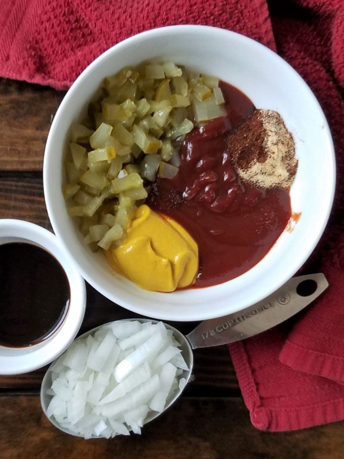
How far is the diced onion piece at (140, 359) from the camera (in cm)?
27.5
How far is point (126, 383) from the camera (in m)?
0.28
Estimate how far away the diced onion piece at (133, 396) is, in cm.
27.6
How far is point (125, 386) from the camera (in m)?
0.28
